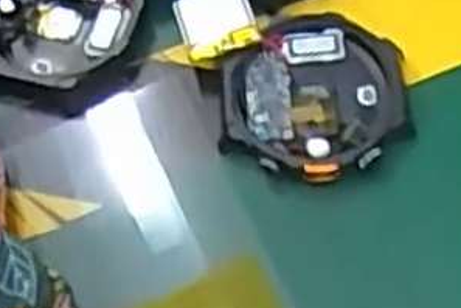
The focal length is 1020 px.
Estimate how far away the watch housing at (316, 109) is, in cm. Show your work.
Edges: (219, 98), (409, 98)
Actual size ≈ 5.5 cm
Size in pixels = 409 - 219 = 190 px
Depth = focal length × actual size / size in pixels = 1020 × 5.5 / 190 = 29.5 cm
